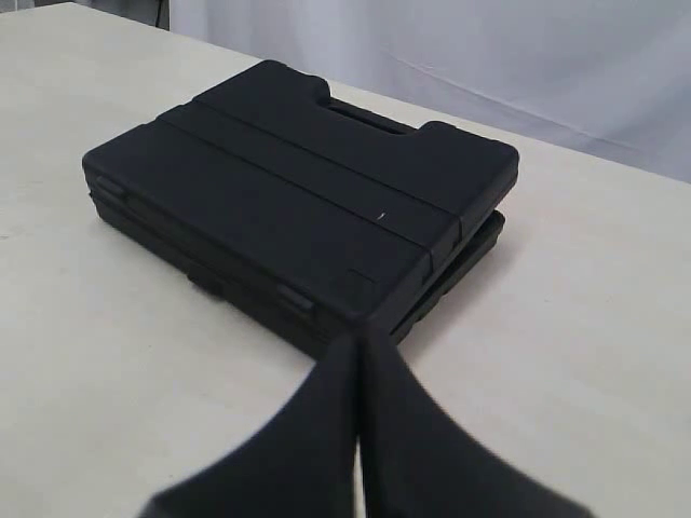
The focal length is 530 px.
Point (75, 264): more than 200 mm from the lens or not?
Yep.

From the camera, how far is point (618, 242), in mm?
479 mm.

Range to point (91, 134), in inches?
21.9 in.

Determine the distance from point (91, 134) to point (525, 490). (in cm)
58.8 cm.

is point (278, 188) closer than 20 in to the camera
Yep.

